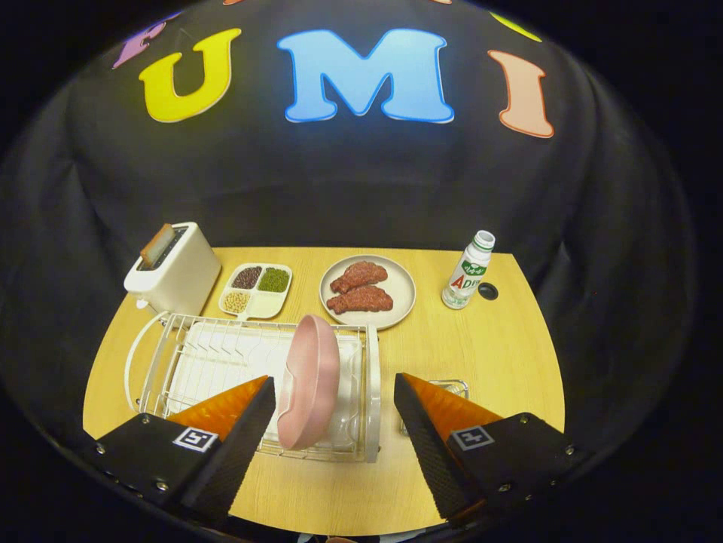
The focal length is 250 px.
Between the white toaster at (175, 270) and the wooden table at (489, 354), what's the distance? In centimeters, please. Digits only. 65.2
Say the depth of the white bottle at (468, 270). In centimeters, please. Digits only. 41.6
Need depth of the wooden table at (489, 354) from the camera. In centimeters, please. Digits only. 41.8
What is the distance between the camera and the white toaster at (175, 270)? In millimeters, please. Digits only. 384
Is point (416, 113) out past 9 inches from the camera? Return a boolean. true
